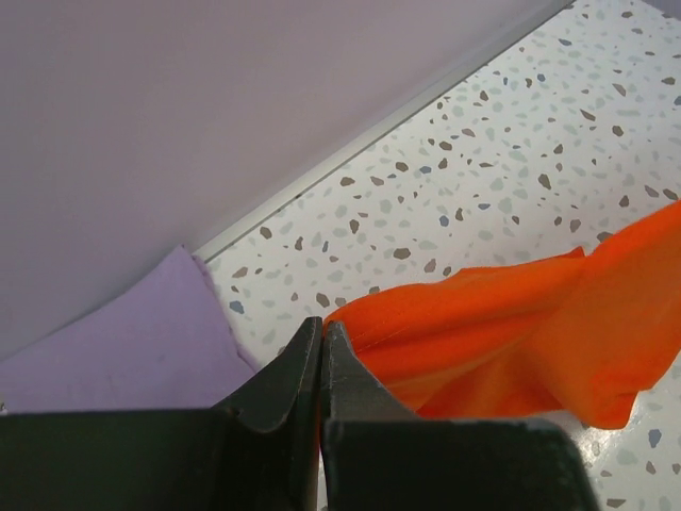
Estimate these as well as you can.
Operator: pixel <243, 129> further from lens than pixel <505, 43>
Format: JSON
Robot: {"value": false}
Operator: Report the depth value at pixel <611, 218>. [centimetres] Format: JSON
Robot: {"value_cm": 51.8}
Operator: Depth to pixel <100, 252>, please. [centimetres] Format: JSON
Robot: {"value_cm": 43.6}
Operator: Would you say pixel <341, 154> lies more than 97 cm from where the camera is? Format: JSON
Robot: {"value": false}
Operator: Could you check which is nearer to the camera, pixel <609, 225> or pixel <179, 85>? Format: JSON
Robot: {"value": "pixel <179, 85>"}
